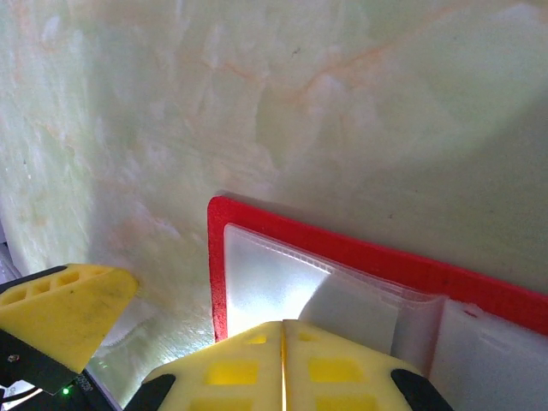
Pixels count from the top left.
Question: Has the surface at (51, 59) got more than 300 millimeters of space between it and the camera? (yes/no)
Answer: No

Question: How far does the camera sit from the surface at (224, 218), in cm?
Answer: 11.0

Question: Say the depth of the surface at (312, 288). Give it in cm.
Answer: 8.8

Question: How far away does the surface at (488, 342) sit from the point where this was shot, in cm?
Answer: 6.1

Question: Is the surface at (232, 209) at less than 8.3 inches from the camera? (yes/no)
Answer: Yes

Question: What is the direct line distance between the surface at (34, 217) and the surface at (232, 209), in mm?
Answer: 279

